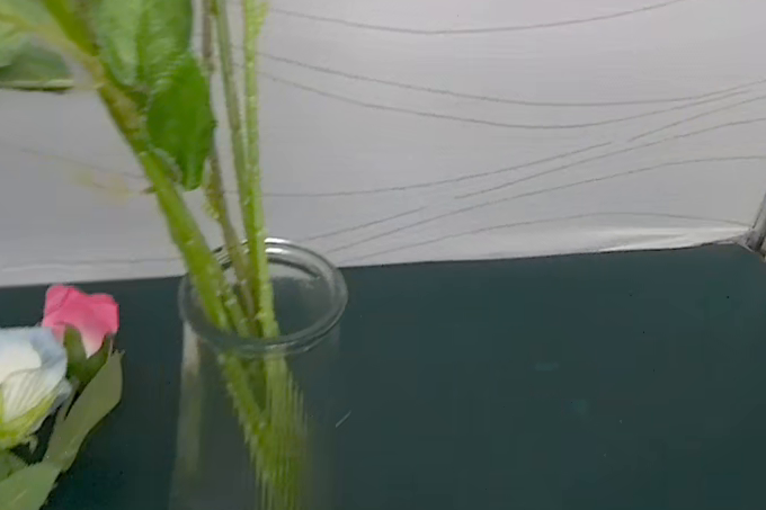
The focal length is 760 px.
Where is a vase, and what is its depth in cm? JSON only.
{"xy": [261, 418], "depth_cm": 31.1}
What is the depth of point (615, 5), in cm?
63.1
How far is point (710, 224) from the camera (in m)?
0.788
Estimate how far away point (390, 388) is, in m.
0.552
